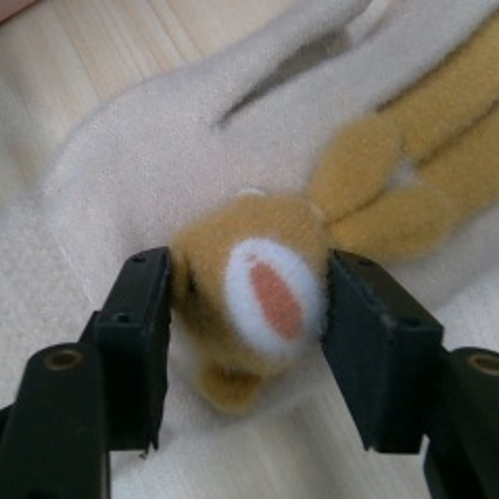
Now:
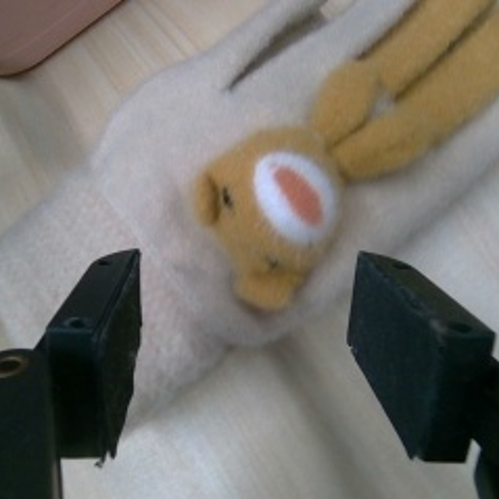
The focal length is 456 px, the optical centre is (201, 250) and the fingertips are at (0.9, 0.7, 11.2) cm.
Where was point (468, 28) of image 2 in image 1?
out of view
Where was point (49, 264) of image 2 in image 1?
out of view
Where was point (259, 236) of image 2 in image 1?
[225, 340]
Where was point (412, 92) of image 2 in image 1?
[438, 159]
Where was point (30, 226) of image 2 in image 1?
out of view
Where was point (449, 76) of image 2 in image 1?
[484, 145]
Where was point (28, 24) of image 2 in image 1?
out of view
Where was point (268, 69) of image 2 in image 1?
[271, 105]
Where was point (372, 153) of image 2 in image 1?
[380, 239]
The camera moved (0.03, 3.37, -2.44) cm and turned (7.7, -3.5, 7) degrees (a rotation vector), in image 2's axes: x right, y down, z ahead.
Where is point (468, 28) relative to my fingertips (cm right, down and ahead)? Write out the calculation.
Match in image 1: out of view, so can't triangulate
Estimated depth ≈ 14.6 cm
Right of the camera ≈ 8.7 cm
Down from the camera ≈ -7.2 cm
From the fingertips = (right, down, depth) − fingertips = (8.7, -7.2, 14.6) − (0.9, 0.7, 11.2) = (7.8, -7.9, 3.4) cm
Would the fingertips close on that exact spot? no
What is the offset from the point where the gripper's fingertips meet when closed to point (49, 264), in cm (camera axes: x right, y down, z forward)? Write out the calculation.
Match in image 1: out of view, so can't triangulate
Estimated depth ≈ 14.3 cm
Right of the camera = (x − centre x) × depth ÷ focal length = (49 − 201) × 14.3 ÷ 456 = -4.8 cm
Down from the camera = (y − centre y) × depth ÷ focal length = (264 − 250) × 14.3 ÷ 456 = 0.4 cm
From the fingertips = (right, down, depth) − fingertips = (-4.8, 0.4, 14.3) − (0.9, 0.7, 11.2) = (-5.7, -0.3, 3.1) cm
Would the fingertips close on that exact spot? no
